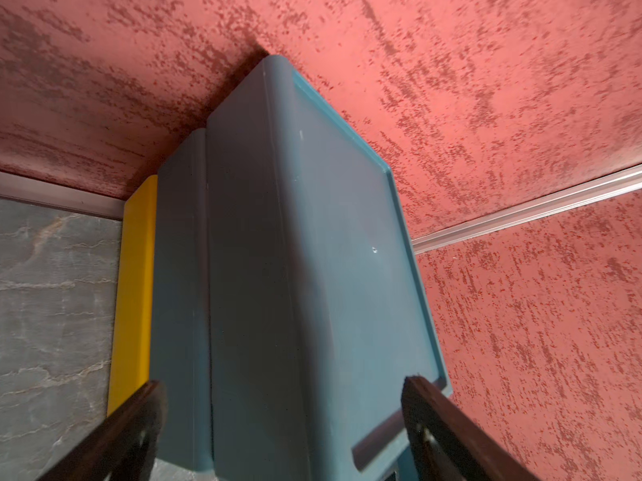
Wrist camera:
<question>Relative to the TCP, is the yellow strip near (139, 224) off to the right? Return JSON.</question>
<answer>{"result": false}</answer>
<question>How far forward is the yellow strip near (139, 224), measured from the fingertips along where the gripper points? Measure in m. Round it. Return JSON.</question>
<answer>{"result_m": 0.16}</answer>
